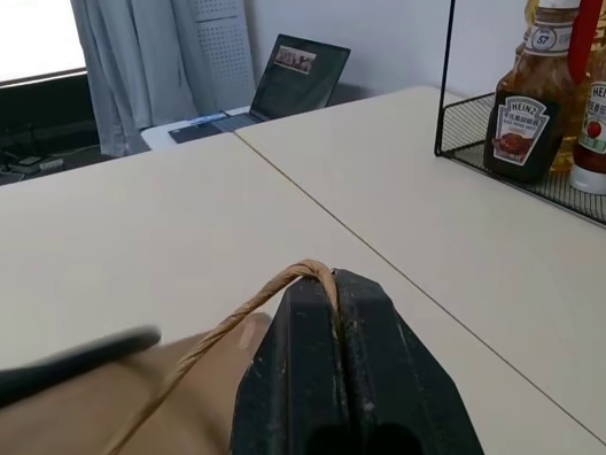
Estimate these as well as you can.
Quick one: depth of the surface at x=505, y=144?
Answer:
51.1 cm
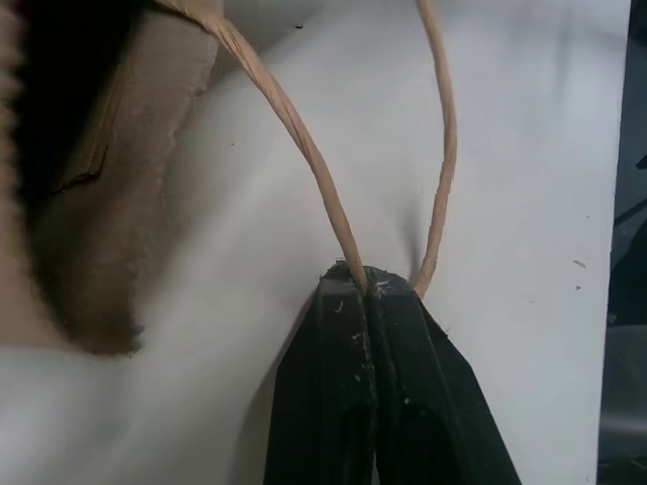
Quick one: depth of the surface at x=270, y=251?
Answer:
10.6 cm
